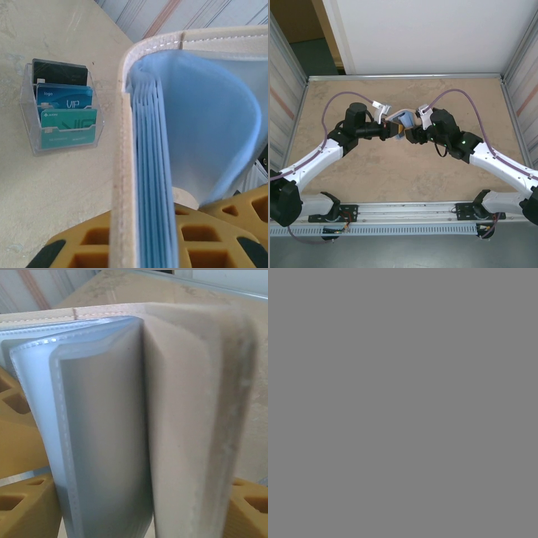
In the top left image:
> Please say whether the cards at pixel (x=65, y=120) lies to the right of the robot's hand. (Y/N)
N
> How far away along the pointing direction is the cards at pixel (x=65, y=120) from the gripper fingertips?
9.0 in
